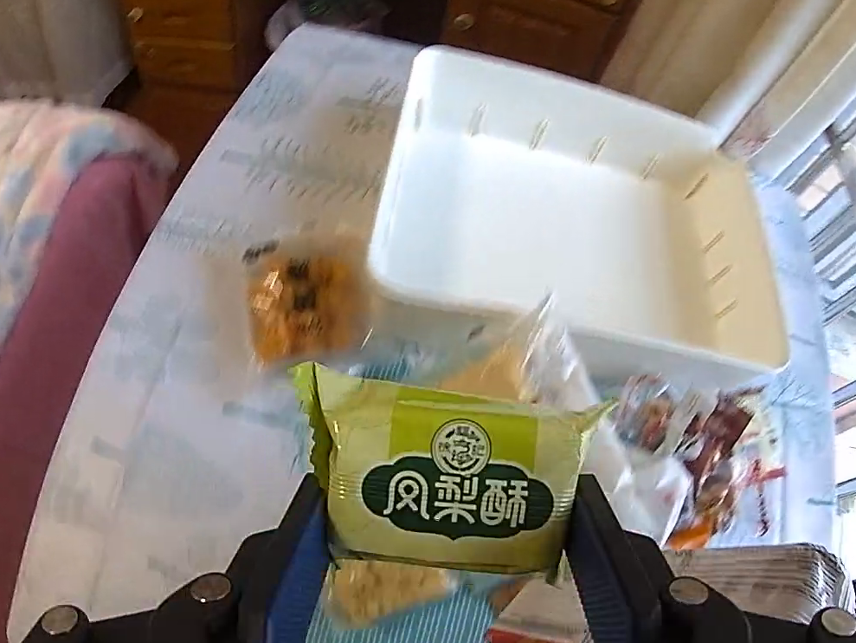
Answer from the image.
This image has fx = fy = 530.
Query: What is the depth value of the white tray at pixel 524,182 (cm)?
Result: Around 47.0 centimeters.
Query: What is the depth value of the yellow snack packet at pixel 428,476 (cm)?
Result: Around 10.5 centimeters.
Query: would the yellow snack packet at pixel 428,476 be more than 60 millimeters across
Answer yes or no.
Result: No.
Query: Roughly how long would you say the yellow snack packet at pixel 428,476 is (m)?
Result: Around 0.056 meters.
